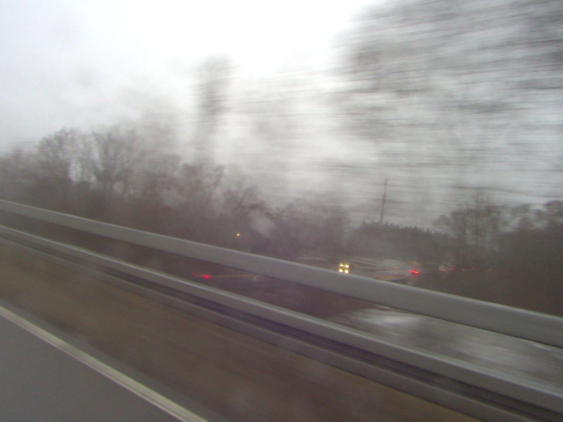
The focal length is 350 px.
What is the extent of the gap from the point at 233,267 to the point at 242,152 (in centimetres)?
423

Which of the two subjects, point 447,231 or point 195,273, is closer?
point 447,231

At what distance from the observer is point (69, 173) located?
12.8 m

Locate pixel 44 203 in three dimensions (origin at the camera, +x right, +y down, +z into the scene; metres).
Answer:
(-8.55, -0.27, 12.27)

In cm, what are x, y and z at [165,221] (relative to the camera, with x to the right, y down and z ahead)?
(-362, 32, 1075)

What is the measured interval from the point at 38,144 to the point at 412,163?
47.1ft

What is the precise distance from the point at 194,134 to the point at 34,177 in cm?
604

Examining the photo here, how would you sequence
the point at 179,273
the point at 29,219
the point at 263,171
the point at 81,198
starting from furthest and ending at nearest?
1. the point at 81,198
2. the point at 263,171
3. the point at 179,273
4. the point at 29,219

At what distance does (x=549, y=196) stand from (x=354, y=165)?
3.61 m

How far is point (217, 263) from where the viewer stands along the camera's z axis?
3.75 metres

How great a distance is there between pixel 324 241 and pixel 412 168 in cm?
204

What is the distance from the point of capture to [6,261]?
22.2 feet

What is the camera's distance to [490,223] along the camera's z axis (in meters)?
6.48

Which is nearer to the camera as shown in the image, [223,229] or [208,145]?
[223,229]

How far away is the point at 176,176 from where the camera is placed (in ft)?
35.7

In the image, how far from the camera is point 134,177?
381 inches

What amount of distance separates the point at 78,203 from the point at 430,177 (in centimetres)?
1029

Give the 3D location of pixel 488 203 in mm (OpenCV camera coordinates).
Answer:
(3418, -119, 5863)

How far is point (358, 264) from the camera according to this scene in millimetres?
6144

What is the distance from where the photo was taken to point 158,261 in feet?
27.0

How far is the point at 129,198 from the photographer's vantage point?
30.6 ft

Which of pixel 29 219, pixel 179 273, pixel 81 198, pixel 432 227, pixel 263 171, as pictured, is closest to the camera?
pixel 432 227

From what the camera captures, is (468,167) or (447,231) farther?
(447,231)
